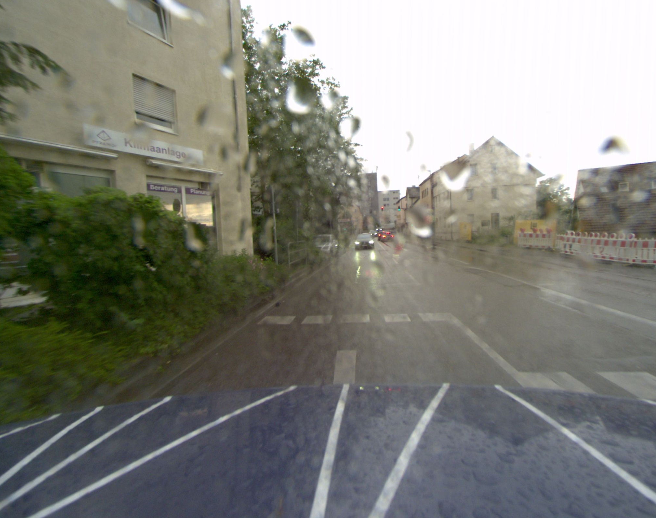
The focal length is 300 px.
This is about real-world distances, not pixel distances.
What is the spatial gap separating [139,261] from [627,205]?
3292 cm

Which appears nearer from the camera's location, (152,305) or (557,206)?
(152,305)

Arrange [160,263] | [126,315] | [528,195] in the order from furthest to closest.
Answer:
[528,195]
[160,263]
[126,315]

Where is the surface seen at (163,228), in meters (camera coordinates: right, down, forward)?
(-2.23, -0.42, 4.18)

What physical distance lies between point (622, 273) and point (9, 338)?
1438 cm

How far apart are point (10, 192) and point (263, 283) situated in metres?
4.31

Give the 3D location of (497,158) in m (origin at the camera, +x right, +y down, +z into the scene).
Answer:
(19.27, -11.39, 31.50)

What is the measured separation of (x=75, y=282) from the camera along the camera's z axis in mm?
3471

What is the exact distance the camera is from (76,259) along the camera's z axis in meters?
3.56

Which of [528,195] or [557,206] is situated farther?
[557,206]

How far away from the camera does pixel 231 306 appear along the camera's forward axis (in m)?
5.46

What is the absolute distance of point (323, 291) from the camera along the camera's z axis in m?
8.89

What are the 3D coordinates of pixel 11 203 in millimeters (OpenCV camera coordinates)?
(-4043, -724, 4036)

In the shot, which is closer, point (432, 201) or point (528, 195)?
point (528, 195)

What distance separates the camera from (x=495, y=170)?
33915mm

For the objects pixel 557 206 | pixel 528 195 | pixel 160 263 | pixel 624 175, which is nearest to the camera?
pixel 160 263

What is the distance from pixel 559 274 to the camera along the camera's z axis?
56.8ft

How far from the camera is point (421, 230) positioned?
196 ft

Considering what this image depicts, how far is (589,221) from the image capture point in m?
22.9

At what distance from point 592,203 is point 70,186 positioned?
3356 centimetres

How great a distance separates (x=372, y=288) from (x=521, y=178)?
31841 millimetres

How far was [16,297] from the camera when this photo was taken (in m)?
3.25

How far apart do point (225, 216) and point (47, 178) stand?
4.58 meters
